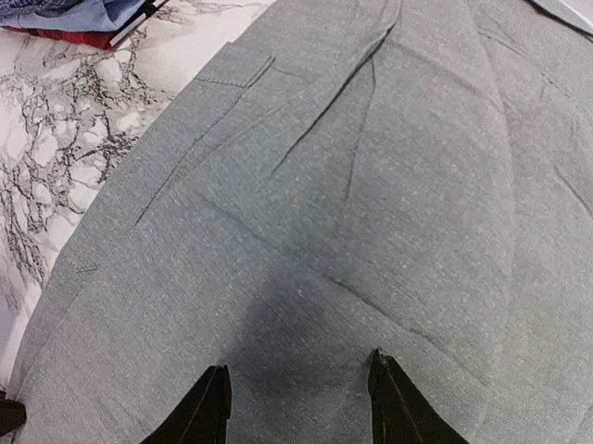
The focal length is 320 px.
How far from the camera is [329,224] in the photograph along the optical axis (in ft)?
0.415

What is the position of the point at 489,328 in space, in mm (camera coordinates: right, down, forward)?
(81, 44, 107)

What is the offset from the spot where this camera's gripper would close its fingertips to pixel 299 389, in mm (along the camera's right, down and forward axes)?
(3, 12, 14)

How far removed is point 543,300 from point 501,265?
0.028m

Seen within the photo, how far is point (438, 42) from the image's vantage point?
0.151 meters

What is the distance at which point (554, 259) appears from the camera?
0.112m

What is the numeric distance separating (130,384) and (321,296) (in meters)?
0.092

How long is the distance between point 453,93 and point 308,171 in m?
0.088

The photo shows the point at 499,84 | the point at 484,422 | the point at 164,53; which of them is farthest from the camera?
the point at 164,53

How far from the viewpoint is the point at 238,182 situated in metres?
0.136

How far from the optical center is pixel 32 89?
7.23 inches

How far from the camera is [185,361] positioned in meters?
0.115

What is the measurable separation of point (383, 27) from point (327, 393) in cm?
18.7

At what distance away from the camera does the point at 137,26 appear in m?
0.184

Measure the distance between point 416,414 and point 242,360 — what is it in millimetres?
71

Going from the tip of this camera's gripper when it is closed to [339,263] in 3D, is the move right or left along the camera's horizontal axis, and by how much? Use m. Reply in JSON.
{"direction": "right", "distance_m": 0.018}

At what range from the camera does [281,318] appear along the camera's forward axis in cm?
11.7

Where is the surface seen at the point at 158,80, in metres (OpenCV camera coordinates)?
(-0.077, -0.083, 0.166)

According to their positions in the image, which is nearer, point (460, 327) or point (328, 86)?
point (460, 327)

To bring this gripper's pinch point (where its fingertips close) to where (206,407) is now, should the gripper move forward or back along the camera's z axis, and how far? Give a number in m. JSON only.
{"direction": "back", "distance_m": 0.025}

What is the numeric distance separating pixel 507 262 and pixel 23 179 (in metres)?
0.277

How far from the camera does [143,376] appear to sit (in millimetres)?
115

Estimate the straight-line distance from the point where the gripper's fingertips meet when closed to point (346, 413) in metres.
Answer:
0.030

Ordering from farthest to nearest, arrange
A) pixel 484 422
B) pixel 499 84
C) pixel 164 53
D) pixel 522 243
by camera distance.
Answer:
pixel 164 53
pixel 499 84
pixel 522 243
pixel 484 422

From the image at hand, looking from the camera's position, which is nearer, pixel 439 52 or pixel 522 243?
pixel 522 243

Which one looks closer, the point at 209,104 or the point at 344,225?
the point at 344,225

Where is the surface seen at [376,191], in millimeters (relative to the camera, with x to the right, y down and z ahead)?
(36, -11, 128)
